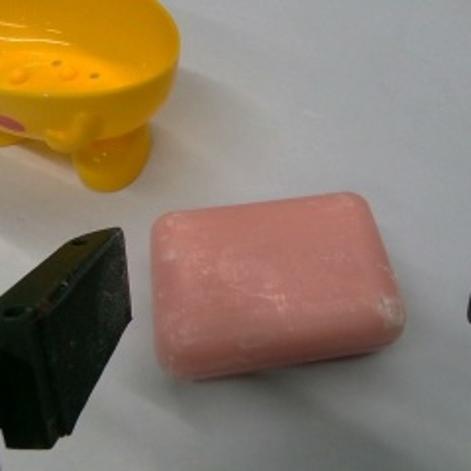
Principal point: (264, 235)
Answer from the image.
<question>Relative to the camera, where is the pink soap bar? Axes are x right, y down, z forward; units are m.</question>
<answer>(0.004, 0.015, 0.131)</answer>
